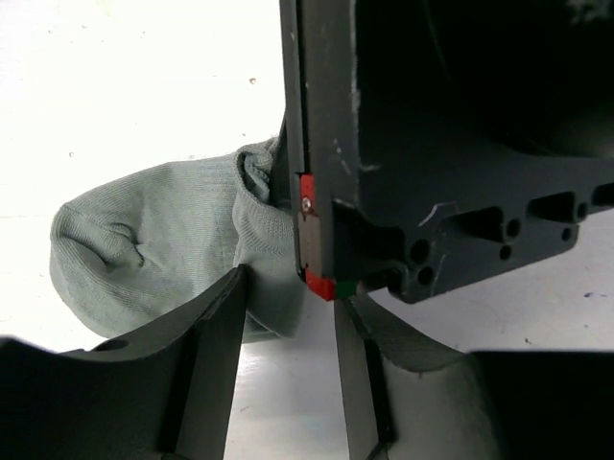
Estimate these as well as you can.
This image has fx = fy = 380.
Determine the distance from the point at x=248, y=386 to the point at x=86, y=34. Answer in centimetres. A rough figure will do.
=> 17 centimetres
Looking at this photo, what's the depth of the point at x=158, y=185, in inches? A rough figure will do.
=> 6 inches
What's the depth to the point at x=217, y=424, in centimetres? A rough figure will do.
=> 10 centimetres
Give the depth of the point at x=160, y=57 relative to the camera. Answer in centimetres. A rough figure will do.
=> 16 centimetres
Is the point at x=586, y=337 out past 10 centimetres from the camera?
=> Yes
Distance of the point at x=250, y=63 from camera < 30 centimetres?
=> Yes
